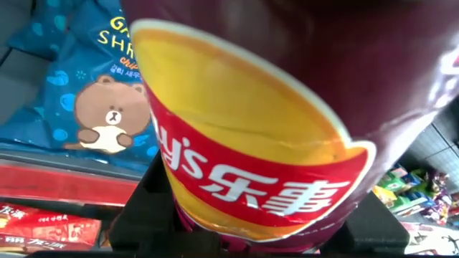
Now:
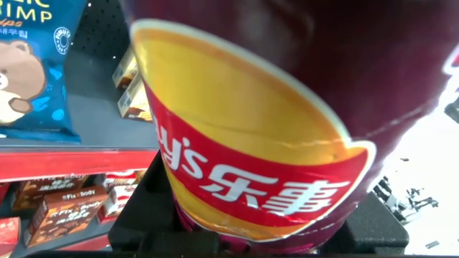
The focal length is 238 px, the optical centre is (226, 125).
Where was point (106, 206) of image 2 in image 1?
hidden
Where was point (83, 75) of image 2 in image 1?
hidden
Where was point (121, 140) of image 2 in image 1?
hidden
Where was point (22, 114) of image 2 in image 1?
[124, 147]
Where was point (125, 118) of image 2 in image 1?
hidden
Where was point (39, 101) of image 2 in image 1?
[140, 138]
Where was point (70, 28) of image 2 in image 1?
hidden
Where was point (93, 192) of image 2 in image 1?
hidden
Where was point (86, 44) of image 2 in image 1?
hidden
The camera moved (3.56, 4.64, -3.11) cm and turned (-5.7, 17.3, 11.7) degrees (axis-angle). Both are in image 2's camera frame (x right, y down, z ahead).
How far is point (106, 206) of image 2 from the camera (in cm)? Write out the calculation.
In image 1: hidden, so can't triangulate
Estimated depth ≈ 63.8 cm
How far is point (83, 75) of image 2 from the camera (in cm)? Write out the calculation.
In image 1: hidden, so can't triangulate
Estimated depth ≈ 45.7 cm
